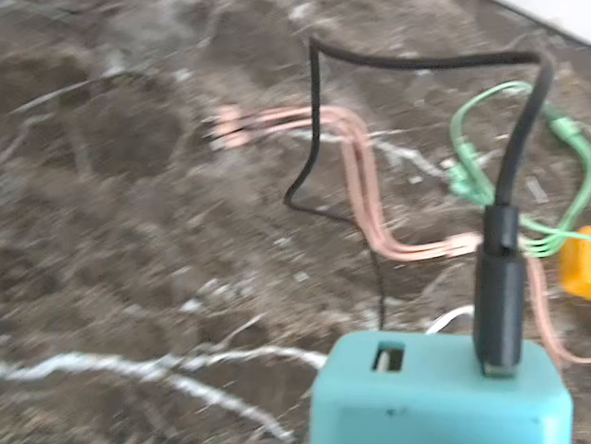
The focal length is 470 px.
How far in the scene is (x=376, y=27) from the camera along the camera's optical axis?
43.1cm

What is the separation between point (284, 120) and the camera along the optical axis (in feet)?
1.259

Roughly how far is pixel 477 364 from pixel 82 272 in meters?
0.296

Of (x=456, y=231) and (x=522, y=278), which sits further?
(x=456, y=231)

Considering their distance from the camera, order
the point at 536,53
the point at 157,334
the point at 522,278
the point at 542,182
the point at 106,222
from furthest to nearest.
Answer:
the point at 536,53, the point at 542,182, the point at 106,222, the point at 157,334, the point at 522,278

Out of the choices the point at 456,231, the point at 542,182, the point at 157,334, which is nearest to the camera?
the point at 157,334

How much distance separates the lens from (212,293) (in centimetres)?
33.2

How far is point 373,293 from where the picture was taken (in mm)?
342

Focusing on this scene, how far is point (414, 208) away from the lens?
370 mm

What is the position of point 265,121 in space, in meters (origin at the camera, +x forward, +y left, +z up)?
(0.378, 0.017, 0.070)

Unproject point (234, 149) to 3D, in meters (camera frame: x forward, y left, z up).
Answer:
(0.370, 0.038, 0.049)

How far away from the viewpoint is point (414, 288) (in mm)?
346

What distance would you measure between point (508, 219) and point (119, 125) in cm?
33.2

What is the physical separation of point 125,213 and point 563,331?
1.087ft

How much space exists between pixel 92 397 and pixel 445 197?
0.266 meters

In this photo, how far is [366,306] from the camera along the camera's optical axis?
0.338 metres

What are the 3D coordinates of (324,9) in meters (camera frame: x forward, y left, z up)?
(0.429, -0.029, 0.176)

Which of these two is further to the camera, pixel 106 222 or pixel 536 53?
pixel 536 53

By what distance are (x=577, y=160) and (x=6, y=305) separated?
0.447 meters

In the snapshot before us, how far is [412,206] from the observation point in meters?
0.370

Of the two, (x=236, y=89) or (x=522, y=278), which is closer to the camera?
(x=522, y=278)

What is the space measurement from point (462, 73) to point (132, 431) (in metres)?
0.365

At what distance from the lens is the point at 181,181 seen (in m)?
0.358
